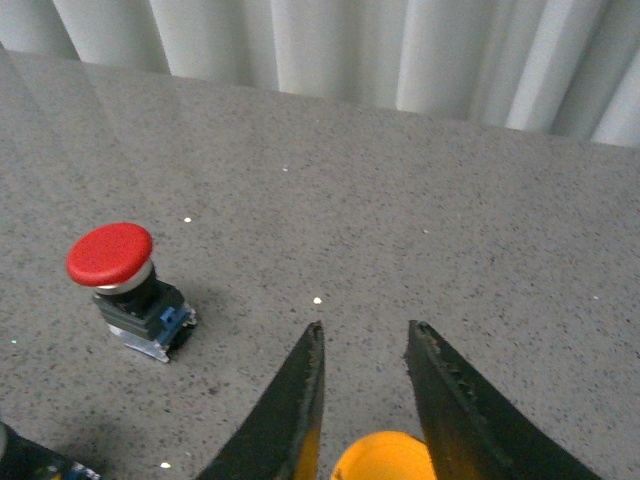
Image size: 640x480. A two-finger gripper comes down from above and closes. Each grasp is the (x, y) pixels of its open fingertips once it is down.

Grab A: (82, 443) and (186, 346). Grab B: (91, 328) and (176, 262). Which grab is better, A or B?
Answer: B

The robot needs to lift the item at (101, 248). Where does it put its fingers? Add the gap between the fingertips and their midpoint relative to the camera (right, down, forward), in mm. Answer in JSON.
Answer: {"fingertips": [[70, 321], [187, 261]], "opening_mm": 61, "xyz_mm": [-96, 23, 202]}

